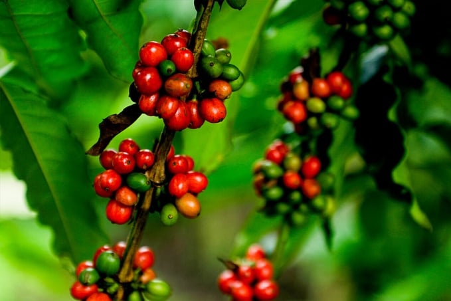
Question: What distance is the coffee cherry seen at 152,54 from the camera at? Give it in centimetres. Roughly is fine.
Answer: 39 centimetres

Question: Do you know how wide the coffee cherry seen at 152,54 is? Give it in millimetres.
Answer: 13 millimetres

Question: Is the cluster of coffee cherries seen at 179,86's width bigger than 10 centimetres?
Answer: no

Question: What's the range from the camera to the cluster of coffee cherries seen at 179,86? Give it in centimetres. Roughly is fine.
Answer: 38 centimetres

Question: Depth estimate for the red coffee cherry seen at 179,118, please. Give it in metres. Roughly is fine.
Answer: 0.38 metres

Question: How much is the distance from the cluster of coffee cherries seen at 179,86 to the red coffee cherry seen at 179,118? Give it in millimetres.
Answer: 16 millimetres

